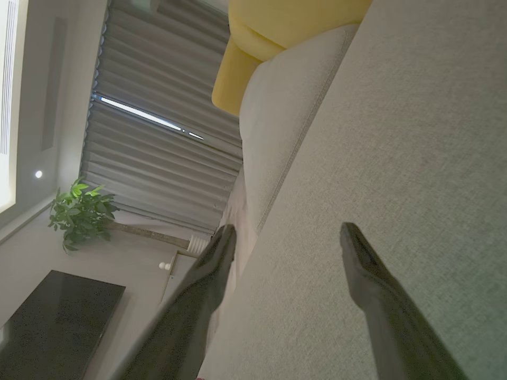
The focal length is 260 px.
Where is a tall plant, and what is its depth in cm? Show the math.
Position in the image: (81, 214)
Opposite edges: (55, 230), (112, 199)
Apparent span = sqrt((112 - 55)^2 + (230 - 199)^2) = 65 px
Physical span ≈ 79.1 cm
Depth = focal length * physical span / apparent span = 260 * 79.1 / 65 = 316.4 cm
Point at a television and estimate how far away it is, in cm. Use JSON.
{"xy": [43, 344], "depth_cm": 197.8}
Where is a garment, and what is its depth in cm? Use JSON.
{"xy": [165, 357], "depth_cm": 6.3}
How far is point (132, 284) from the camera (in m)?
2.908
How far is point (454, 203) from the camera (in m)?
0.142
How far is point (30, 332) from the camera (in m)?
2.002
